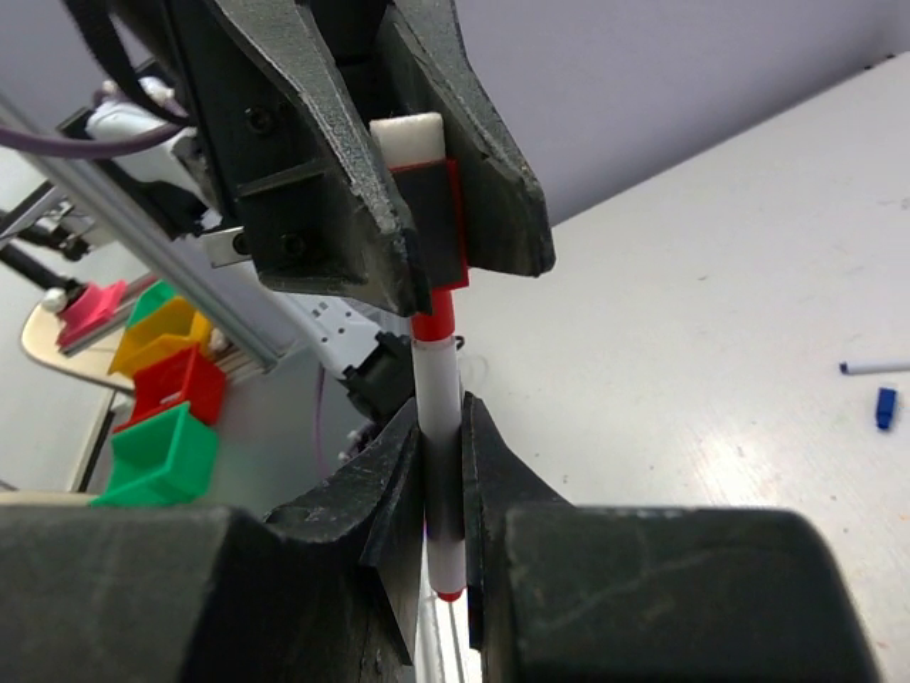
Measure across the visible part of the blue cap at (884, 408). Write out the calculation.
Physical span ≈ 3.7 cm
Opposite edges: (882, 430), (888, 387)
Apparent span = √((888 − 882)² + (430 − 387)²) = 43 px
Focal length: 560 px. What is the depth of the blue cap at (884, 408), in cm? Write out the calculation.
Distance = focal length × physical span ÷ apparent span = 560 × 3.7 ÷ 43 = 48.2 cm
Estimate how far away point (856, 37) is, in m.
0.764
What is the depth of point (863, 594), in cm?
39.0
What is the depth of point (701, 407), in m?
0.536
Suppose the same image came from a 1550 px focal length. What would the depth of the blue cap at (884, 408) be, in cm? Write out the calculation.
Distance = focal length × physical span ÷ apparent span = 1550 × 3.7 ÷ 43 = 133.4 cm
